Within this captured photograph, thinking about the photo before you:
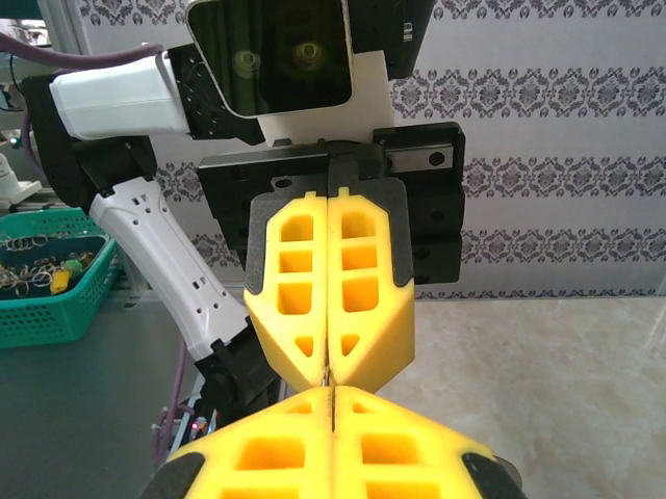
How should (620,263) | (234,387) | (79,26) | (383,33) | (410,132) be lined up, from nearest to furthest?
(383,33), (410,132), (234,387), (79,26), (620,263)

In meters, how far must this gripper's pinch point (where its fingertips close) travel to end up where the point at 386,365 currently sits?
0.029

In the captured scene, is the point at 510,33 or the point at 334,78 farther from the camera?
the point at 510,33

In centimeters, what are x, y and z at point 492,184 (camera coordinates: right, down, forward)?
(26.9, -11.7, 68.9)

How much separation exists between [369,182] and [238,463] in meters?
0.095

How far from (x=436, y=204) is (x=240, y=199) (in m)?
0.077

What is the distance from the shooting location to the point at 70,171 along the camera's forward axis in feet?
1.254

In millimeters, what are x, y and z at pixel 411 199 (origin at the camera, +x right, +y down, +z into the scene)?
(31, -22, 162)

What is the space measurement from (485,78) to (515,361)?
420mm

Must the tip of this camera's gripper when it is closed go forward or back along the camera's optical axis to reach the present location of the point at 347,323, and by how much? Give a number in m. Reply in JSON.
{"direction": "forward", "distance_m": 0.019}

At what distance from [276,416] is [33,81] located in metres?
0.407

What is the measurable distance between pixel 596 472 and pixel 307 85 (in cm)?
53.2

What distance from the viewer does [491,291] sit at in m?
0.800

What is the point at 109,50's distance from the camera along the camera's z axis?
1.917 ft

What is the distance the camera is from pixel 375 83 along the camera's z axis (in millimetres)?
149

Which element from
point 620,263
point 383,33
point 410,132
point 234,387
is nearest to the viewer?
point 383,33

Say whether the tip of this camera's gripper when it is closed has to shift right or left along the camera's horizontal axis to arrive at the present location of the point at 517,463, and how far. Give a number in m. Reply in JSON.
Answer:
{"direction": "right", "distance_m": 0.209}

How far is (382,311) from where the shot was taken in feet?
0.370

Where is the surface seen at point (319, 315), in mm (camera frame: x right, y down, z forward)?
(-4, 17, 114)

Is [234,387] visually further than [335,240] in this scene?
Yes

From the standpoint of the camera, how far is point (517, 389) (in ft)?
1.813

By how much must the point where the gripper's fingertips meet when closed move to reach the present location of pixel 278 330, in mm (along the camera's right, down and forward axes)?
(-16, -14, 21)

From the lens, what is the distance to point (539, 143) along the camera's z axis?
25.71 inches

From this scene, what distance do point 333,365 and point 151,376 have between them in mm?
558

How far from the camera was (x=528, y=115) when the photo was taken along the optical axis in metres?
0.631

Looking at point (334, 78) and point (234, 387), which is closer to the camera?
point (334, 78)

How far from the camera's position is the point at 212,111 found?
255 millimetres
